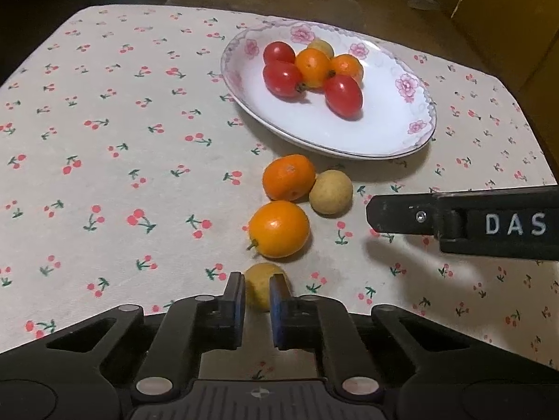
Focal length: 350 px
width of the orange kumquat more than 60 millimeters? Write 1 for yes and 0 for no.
0

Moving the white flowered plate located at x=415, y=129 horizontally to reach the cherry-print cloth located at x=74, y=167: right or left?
Left

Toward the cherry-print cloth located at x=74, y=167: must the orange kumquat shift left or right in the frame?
Left

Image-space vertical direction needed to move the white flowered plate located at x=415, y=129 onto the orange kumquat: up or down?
Down

